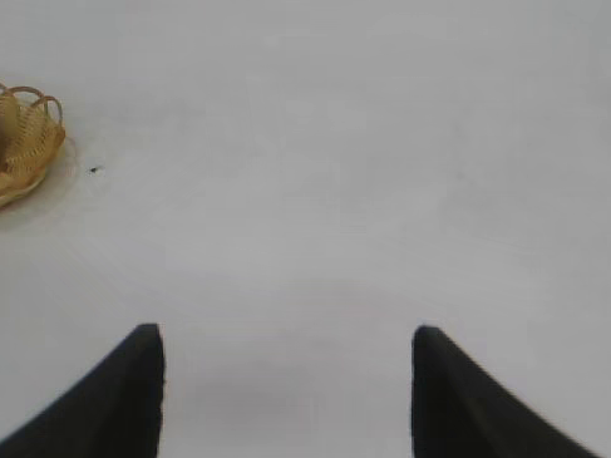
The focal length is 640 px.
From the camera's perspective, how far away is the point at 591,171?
45.3 centimetres

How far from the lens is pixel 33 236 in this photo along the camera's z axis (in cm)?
41.5

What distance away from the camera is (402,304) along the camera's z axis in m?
0.384

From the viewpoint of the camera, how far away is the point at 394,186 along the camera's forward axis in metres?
0.443

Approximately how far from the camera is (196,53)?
1.773 ft

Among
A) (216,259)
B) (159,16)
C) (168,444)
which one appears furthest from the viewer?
(159,16)

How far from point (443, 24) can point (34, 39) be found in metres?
0.358

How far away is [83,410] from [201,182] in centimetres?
36.5

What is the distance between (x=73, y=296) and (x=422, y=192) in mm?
235

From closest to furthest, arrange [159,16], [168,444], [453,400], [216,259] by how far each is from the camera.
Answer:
[453,400]
[168,444]
[216,259]
[159,16]

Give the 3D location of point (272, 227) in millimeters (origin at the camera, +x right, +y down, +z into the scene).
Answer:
(-21, -1, 420)

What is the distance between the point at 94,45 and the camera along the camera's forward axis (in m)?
0.548

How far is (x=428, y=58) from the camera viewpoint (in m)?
0.535

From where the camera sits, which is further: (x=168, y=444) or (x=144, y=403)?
(x=168, y=444)

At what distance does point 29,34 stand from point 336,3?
0.276 meters

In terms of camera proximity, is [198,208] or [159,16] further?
[159,16]

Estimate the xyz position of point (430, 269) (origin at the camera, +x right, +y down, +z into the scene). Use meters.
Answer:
(0.077, 0.025, 0.401)

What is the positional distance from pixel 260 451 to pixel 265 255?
0.400ft

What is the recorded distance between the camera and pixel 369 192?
0.440 meters

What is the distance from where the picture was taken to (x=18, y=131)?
46.3 centimetres

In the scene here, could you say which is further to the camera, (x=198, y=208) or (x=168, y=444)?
(x=198, y=208)

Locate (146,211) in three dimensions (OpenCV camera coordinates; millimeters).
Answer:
(-107, -12, 430)

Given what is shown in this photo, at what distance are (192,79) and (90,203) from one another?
0.145 metres
